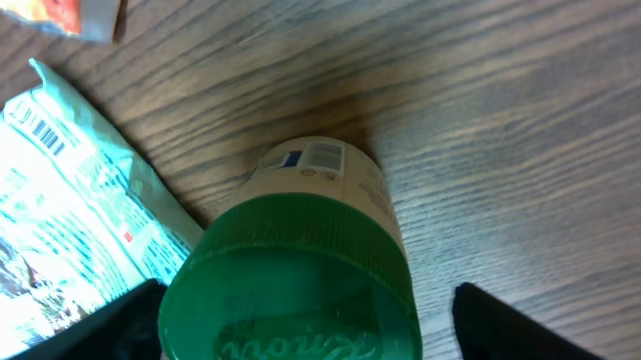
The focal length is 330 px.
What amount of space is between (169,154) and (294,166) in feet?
0.265

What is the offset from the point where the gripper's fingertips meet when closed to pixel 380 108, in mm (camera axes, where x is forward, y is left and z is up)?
(44, -27, 65)

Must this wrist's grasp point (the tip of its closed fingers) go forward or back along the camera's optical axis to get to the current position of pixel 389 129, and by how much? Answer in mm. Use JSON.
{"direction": "forward", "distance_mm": 47}

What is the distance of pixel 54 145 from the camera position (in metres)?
0.137

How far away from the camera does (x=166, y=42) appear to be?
0.136 m

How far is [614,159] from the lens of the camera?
138 millimetres

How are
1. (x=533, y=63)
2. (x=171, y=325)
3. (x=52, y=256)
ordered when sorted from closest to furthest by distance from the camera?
(x=171, y=325) < (x=533, y=63) < (x=52, y=256)

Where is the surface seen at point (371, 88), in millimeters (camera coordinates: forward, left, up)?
(136, -22, 38)

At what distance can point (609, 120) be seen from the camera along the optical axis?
0.132 meters

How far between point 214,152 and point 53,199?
74 millimetres

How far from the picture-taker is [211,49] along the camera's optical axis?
0.444 feet

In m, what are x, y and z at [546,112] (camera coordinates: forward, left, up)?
(0.133, -0.095, 0.027)

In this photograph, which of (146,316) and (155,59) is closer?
(146,316)

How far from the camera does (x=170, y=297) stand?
7.3 cm

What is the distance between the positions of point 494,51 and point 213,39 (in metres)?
0.113

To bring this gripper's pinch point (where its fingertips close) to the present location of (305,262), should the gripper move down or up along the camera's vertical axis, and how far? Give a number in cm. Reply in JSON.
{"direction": "up", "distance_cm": 1.7}

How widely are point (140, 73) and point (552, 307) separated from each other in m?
0.234

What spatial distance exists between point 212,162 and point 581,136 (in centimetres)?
16.3

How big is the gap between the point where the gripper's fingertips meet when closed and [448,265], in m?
0.098

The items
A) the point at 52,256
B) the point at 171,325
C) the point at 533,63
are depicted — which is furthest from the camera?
the point at 52,256

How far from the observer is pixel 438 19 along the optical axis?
0.407 feet

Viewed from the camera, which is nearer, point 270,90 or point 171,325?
point 171,325

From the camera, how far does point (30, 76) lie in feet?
0.479

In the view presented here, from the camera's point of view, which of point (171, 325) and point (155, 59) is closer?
point (171, 325)

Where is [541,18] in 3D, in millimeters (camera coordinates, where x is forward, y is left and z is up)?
(121, -84, 60)

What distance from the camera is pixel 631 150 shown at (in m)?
0.136

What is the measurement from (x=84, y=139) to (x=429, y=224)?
0.520 ft
